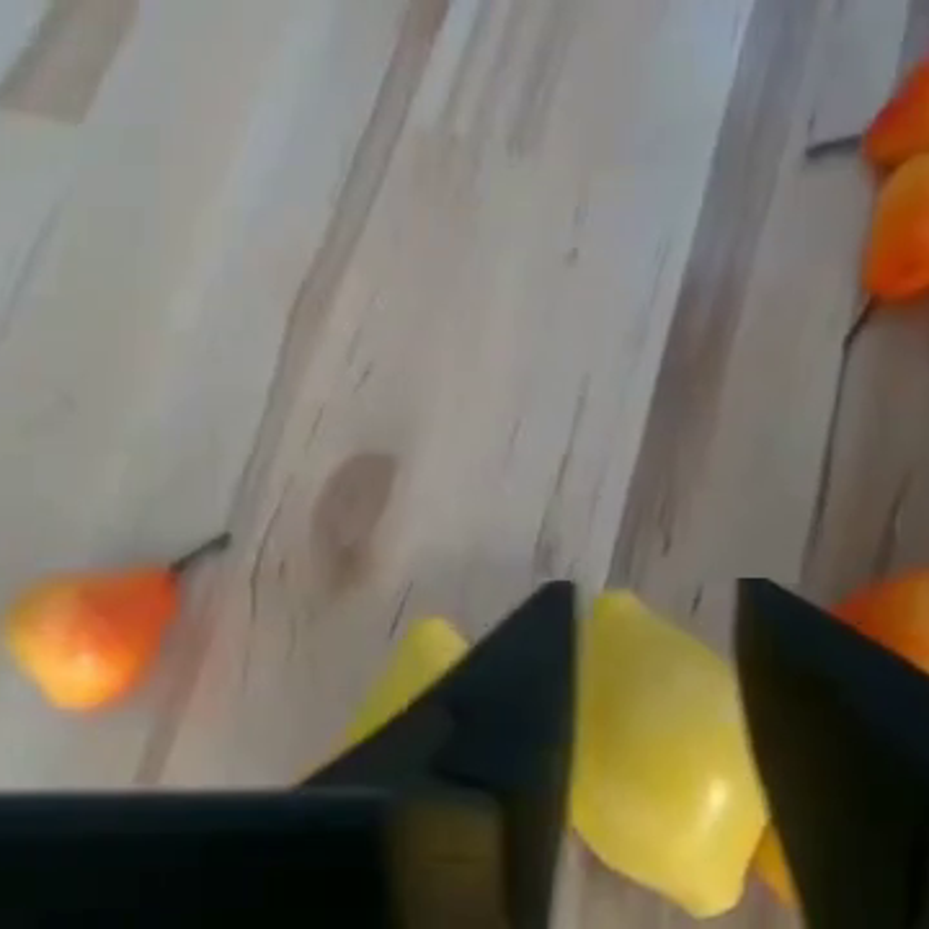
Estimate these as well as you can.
### Which side of the orange fruit located at (922, 623), right or left as the camera sees it, would you poke so that it slides farther from the lemon located at (649, 749)?
left

### If the image's left-right axis were kept as is, which side of the lemon located at (649, 749) would the orange fruit located at (922, 623) be on: right or left?
right

